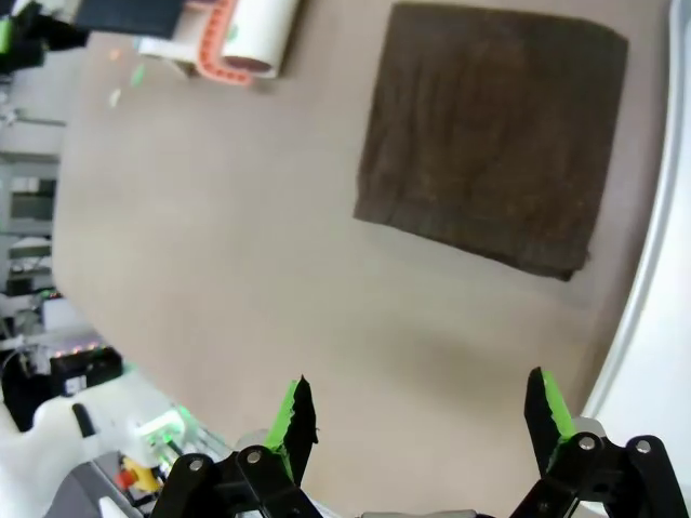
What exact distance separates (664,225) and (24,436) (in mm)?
718

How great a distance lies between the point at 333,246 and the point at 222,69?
0.506ft

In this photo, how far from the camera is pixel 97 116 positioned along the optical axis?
458 millimetres

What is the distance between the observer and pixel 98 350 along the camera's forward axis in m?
1.83

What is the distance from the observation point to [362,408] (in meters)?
0.28

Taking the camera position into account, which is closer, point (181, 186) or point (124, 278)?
point (181, 186)

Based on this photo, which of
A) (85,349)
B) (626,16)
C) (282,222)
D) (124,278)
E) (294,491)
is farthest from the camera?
(85,349)

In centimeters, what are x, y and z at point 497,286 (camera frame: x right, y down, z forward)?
(9.3, 1.6, 22.9)

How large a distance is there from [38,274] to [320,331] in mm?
1974

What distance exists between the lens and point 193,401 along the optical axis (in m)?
0.38

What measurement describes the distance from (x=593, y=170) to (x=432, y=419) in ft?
0.63

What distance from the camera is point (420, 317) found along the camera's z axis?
10.03 inches

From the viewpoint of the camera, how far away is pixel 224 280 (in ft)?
1.12

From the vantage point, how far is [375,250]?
0.27 metres

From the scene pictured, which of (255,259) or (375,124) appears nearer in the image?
(375,124)

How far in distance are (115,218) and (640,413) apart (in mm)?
554

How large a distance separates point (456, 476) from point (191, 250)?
303mm

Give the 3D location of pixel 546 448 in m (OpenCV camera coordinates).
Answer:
(0.059, 0.054, 0.095)

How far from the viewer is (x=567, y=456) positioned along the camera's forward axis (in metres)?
0.08

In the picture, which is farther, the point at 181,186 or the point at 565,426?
the point at 181,186

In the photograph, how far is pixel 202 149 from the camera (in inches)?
13.68

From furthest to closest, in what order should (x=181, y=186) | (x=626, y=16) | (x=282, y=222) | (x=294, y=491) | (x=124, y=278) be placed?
(x=124, y=278) > (x=181, y=186) > (x=282, y=222) > (x=626, y=16) > (x=294, y=491)

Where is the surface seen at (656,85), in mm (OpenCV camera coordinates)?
(191, -108, 169)
